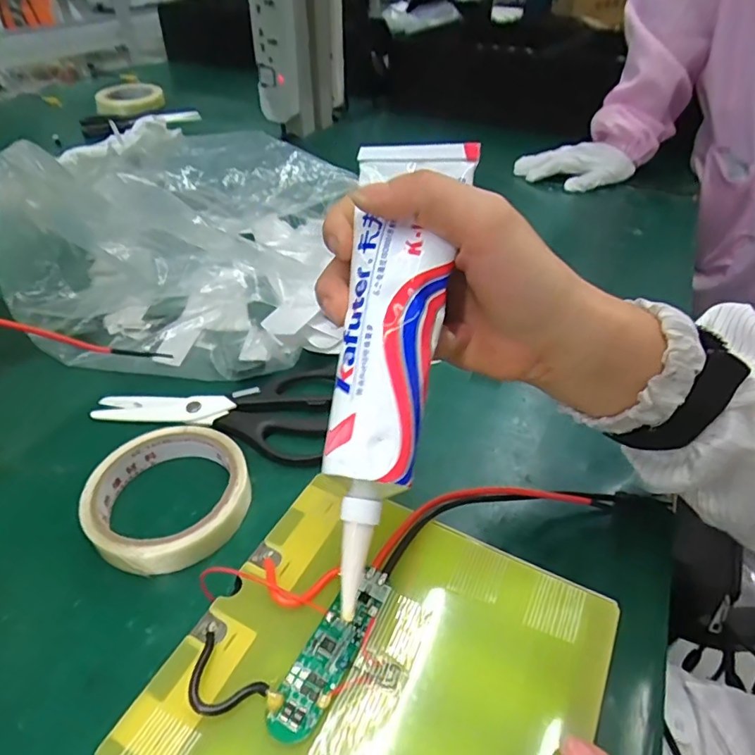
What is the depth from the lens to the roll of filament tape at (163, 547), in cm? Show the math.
Edges: (79, 499), (251, 498)
Physical size across the line of sight ≈ 10.6 cm
Apparent size = √((251 − 79)² + (499 − 498)²) = 172 px
Focal length ≈ 530 px
Distance from the camera = focal length × physical size / apparent size = 530 × 10.6 / 172 = 32.7 cm
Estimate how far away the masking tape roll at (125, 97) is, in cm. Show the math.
Edges: (96, 105), (164, 94)
Physical size across the line of sight ≈ 12.3 cm
Apparent size = √((164 − 96)² + (105 − 94)²) = 69 px
Distance from the camera = focal length × physical size / apparent size = 530 × 12.3 / 69 = 94.5 cm
